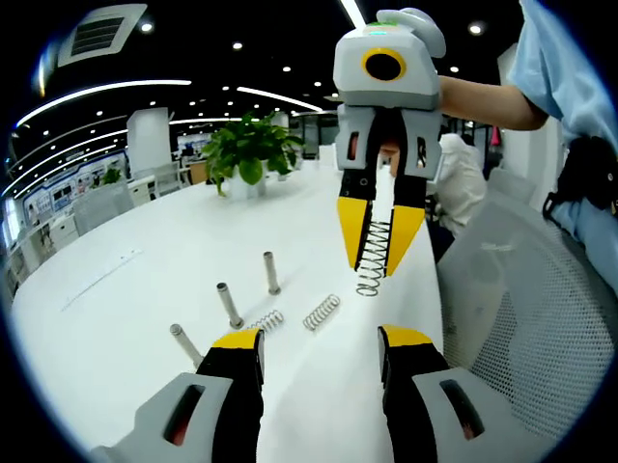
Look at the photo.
### In this image, which is closer: the spot at pixel [386, 367] or the pins seen at [230, 304]? Reply in plain English.
The spot at pixel [386, 367], it seems.

### How much distance separates the camera from the spot at pixel [340, 255]? Reply in plain English.
350 mm from the camera.

### Say the depth of the spot at pixel [307, 118]. Reply in plain English.
Around 5307 mm.

### Okay, the spot at pixel [342, 341] versus the spot at pixel [386, 94]: which one's closer to the camera? Reply in plain English.
The spot at pixel [386, 94] is closest.

### If I'm looking through this camera, how far away is the spot at pixel [222, 329]? Reply in plain English.
Estimated at 200 mm.

### What's the as-the-crow-flies distance from the spot at pixel [342, 341] to the pins seen at [230, 304]? Reply in plain English.
Around 123 mm, point to point.

